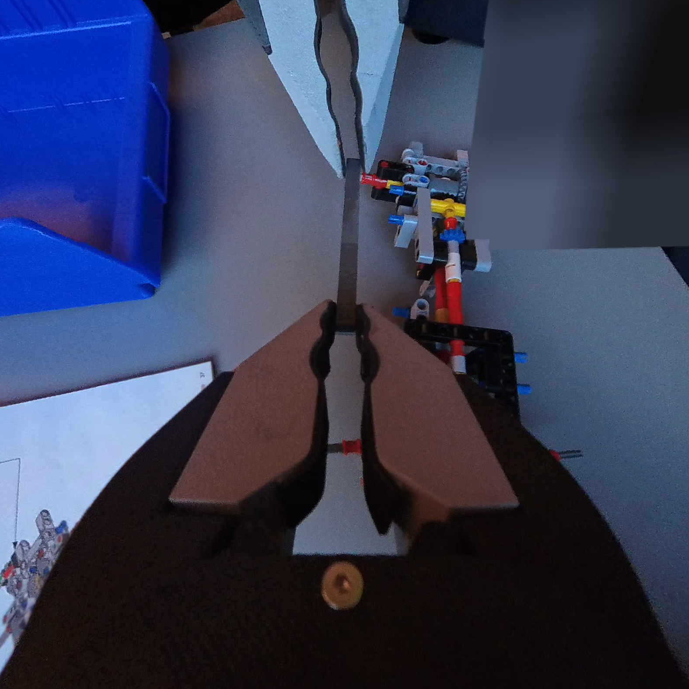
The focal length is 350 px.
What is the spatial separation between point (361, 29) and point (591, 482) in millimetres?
259

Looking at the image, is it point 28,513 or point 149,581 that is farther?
point 28,513

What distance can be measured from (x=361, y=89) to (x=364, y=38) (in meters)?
0.020

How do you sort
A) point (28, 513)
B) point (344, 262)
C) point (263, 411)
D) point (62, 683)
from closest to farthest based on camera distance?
point (62, 683), point (263, 411), point (344, 262), point (28, 513)

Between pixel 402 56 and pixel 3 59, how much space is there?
0.303 meters

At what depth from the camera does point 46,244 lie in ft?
0.504

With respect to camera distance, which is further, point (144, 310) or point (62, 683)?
point (144, 310)

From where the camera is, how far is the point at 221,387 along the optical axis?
9.1cm

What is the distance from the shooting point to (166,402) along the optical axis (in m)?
0.216

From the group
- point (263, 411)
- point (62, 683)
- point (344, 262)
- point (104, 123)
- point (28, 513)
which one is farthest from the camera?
point (104, 123)

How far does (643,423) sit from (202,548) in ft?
0.809

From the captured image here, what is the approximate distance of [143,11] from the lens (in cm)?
24.0

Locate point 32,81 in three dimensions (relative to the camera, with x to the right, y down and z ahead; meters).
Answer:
(-0.242, -0.204, 0.271)

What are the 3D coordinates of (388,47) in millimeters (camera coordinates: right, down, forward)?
(20, -139, 162)

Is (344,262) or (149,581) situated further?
(344,262)

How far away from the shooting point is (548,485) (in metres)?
0.068

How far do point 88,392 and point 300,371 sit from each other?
0.633 ft

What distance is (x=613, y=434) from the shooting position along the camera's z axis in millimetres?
204

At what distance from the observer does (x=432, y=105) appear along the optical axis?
0.279 m

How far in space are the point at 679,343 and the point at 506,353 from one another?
0.135 metres

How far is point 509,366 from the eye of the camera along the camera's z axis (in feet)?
0.568

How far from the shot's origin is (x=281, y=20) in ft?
0.513

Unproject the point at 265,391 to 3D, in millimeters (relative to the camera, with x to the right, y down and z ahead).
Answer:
(-20, 12, 89)
